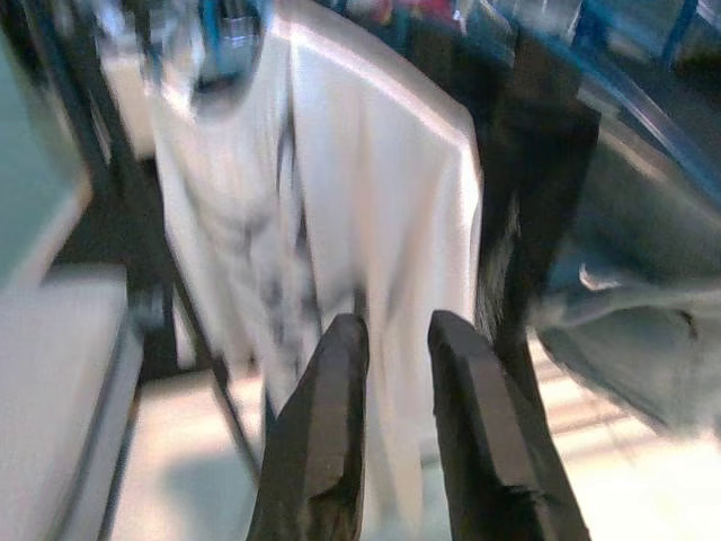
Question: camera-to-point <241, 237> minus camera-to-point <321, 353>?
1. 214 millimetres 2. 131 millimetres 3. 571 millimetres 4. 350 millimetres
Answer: 4. 350 millimetres

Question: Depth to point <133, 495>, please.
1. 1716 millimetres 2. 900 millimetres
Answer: 2. 900 millimetres

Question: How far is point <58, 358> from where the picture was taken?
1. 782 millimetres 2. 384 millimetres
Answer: 1. 782 millimetres

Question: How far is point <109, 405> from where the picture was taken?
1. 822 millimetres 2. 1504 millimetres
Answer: 1. 822 millimetres

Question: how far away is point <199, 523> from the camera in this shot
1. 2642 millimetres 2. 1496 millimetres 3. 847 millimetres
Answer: 3. 847 millimetres

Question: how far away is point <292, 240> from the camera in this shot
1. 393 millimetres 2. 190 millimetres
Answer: 1. 393 millimetres

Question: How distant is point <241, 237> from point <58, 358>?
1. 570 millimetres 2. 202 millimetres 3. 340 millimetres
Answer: 1. 570 millimetres

